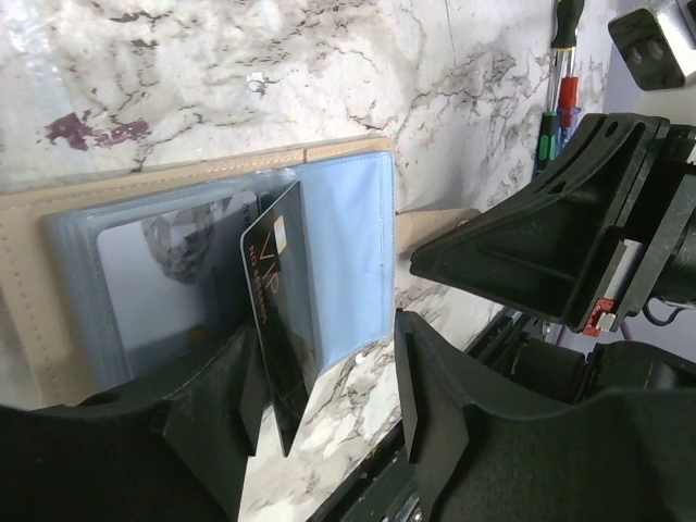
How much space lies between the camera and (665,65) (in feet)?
0.662

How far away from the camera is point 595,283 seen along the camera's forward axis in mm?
198

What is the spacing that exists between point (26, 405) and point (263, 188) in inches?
3.57

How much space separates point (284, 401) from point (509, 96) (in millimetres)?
269

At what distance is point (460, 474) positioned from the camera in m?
0.067

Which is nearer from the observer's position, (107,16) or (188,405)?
(188,405)

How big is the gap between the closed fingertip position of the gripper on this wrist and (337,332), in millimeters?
49

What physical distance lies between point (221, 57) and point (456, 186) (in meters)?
0.178

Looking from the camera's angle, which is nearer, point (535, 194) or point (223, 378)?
point (223, 378)

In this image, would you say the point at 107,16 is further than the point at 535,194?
No

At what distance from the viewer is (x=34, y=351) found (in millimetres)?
112

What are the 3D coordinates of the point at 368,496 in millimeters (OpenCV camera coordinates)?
(11, 150, 277)

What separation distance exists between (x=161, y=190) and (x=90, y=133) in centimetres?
2.3

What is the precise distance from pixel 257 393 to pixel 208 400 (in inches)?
1.72

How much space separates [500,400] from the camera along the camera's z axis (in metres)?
0.072

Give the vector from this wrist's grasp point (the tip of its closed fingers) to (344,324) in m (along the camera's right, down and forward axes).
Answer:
(0.003, 0.008, 0.051)

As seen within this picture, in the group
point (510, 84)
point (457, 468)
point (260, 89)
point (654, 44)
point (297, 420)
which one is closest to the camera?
point (457, 468)

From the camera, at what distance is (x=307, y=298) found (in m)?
0.169

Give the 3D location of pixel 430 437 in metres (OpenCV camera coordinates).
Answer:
(0.017, 0.038, 0.094)

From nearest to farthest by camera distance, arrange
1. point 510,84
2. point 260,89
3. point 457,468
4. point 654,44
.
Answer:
point 457,468, point 260,89, point 654,44, point 510,84

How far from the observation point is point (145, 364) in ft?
0.385

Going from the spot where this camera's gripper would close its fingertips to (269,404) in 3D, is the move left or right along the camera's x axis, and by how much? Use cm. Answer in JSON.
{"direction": "left", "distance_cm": 2.6}

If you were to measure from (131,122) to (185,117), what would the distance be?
0.017m

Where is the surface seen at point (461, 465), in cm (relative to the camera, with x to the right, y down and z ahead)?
(1.7, 3.1, 6.6)

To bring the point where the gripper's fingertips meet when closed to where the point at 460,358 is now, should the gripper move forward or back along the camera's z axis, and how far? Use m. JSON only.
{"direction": "back", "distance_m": 0.051}

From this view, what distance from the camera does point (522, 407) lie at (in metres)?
0.067

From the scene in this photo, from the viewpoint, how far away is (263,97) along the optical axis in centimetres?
15.0
